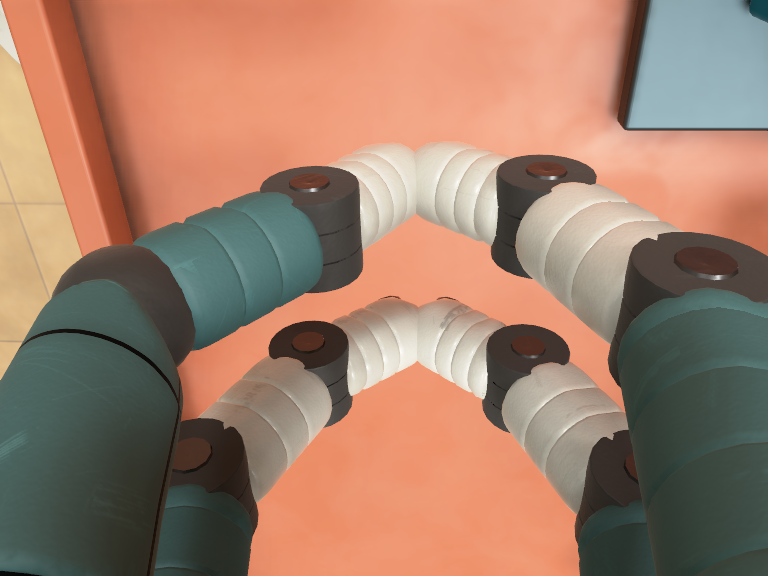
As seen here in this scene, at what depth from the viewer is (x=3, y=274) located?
4.333 feet

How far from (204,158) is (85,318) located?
0.21 m

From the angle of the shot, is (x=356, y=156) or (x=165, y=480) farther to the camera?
(x=356, y=156)

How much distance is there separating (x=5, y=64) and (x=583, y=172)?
124.0 centimetres

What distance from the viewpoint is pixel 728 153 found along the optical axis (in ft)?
0.84

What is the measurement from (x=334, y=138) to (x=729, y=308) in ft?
0.69

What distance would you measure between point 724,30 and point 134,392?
23.3 cm

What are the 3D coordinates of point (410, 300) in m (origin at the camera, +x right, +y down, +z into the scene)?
(0.013, 0.006, 0.304)

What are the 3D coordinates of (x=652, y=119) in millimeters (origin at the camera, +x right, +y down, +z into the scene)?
(100, -63, 238)

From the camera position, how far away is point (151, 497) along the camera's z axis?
5.9 cm

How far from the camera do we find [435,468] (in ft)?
1.20

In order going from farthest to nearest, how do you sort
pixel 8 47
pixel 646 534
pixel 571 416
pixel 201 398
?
1. pixel 8 47
2. pixel 201 398
3. pixel 571 416
4. pixel 646 534

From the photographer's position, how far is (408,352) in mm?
137

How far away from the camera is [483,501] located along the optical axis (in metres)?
0.38

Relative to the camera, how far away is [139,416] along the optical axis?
0.06 m

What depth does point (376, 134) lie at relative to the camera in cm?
26.0

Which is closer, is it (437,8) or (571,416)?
(571,416)

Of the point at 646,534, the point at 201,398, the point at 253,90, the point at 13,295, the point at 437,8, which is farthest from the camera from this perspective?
the point at 13,295

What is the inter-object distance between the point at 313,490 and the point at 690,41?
30.1 cm

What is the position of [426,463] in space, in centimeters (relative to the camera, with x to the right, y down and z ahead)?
(2.4, 10.0, 36.4)

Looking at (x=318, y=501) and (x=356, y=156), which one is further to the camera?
(x=318, y=501)

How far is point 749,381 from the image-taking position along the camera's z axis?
0.194ft

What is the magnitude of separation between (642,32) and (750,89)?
0.05 metres
